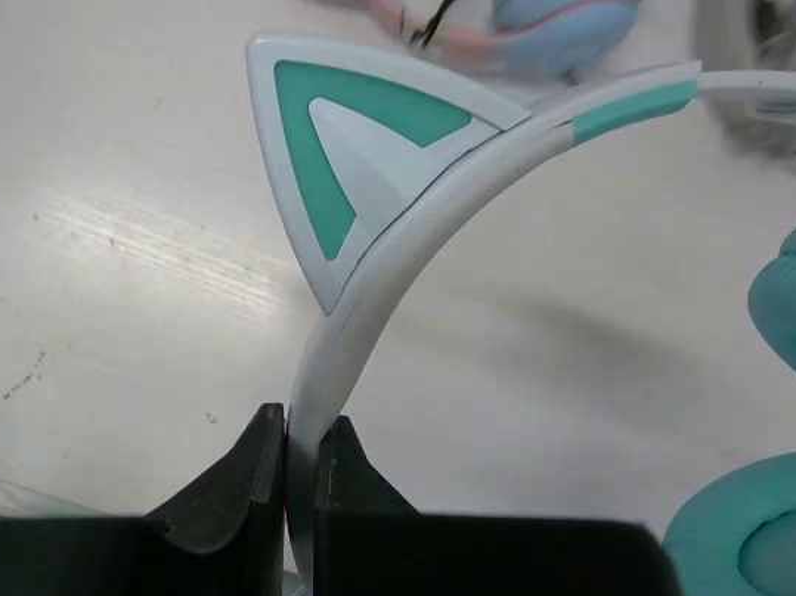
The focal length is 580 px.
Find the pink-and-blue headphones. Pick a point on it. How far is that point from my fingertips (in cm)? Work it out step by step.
Where the fingertips would meet: at (307, 422), depth ≈ 14.9 cm
Pink-and-blue headphones: at (548, 36), depth ≈ 33.8 cm
Forward = object depth - fingertip depth = 33.8 - 14.9 = 18.9 cm
Right of the fingertips ≈ 13.4 cm
Down from the fingertips ≈ -20.6 cm
Distance = √(forward² + right² + down²) = √(18.9² + 13.4² + (-20.6)²) = 31.0 cm
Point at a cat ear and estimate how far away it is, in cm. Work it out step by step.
Location: (362, 124)
Opposite edges: (255, 37), (414, 200)
Size in pixels = √((414 - 255)² + (200 - 37)²) = 228 px
Physical size ≈ 3.9 cm
Depth = focal length × physical size / size in pixels = 580 × 3.9 / 228 = 9.9 cm
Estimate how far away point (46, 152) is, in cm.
37.3
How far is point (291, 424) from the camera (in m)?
0.124
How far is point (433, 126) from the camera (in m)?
0.104
